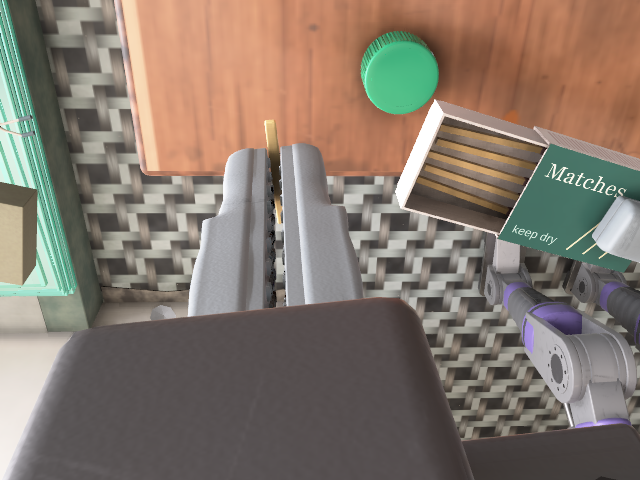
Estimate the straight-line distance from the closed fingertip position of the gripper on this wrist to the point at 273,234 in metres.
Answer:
0.030

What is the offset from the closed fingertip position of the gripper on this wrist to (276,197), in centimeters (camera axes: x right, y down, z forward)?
(0.0, 0.7, 0.2)

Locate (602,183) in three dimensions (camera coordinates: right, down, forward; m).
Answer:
(0.091, -0.018, 0.188)

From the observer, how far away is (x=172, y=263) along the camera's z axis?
1.211m

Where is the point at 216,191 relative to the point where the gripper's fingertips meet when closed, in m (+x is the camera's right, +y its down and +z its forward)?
(-0.186, -0.074, 0.959)

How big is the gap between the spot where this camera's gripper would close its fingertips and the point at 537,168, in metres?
0.083

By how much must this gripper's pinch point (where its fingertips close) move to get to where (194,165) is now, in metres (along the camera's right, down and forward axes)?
(-0.048, -0.017, 0.114)

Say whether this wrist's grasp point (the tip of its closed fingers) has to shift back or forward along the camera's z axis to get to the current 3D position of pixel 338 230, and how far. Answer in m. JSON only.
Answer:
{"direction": "back", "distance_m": 0.045}

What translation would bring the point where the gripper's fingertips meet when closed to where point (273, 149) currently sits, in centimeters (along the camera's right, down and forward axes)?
(0.0, -0.6, -0.6)

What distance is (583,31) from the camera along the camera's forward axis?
0.254 meters

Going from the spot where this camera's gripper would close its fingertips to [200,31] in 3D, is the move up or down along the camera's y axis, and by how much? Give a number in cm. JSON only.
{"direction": "up", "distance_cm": 6.9}

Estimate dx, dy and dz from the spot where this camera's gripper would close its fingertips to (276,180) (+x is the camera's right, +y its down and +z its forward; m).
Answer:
(0.000, 0.002, -0.001)

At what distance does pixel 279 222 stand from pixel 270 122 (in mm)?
31

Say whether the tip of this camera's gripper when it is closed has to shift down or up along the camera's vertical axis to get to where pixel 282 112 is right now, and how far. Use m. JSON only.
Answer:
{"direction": "up", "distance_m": 0.039}

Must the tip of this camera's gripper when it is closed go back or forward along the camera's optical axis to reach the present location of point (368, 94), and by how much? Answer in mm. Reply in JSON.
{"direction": "forward", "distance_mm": 80}

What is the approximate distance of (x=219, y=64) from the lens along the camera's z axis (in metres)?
0.256

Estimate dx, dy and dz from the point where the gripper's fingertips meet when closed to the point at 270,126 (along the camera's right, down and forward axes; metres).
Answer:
(-0.001, -0.012, -0.009)

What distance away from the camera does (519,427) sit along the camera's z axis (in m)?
1.520
